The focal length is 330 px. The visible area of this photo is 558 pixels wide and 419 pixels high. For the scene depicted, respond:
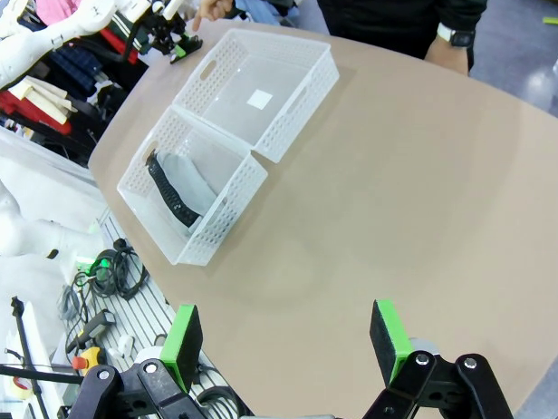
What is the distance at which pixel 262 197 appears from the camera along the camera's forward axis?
539mm

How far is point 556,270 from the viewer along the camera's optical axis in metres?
0.28

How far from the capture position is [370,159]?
18.20 inches

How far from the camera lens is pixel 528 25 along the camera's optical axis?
4.024ft

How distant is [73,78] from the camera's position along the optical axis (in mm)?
1560

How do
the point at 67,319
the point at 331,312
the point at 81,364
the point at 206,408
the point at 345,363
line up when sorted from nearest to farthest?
the point at 345,363 < the point at 331,312 < the point at 206,408 < the point at 81,364 < the point at 67,319

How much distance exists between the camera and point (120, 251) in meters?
0.89

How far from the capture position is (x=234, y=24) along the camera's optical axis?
0.79 metres

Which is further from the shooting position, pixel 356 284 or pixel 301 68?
pixel 301 68

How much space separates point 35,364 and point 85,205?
4.440 feet

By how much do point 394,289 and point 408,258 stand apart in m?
0.04

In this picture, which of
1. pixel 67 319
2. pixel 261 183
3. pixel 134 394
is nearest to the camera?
pixel 134 394

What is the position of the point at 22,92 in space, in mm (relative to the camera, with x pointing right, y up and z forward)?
(-1477, 686, 1392)

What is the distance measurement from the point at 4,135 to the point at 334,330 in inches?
89.42

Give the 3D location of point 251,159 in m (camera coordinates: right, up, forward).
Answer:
(-0.041, 0.075, 0.489)

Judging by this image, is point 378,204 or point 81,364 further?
point 81,364

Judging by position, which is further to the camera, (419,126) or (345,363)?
(419,126)

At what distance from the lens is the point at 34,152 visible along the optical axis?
5.805ft

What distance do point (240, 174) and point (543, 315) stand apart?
17.94 inches

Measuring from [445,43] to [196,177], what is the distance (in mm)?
548

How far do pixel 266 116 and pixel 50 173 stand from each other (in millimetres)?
1870

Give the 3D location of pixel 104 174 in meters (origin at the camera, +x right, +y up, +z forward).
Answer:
(-0.505, 0.103, 0.860)

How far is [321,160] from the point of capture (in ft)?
1.66
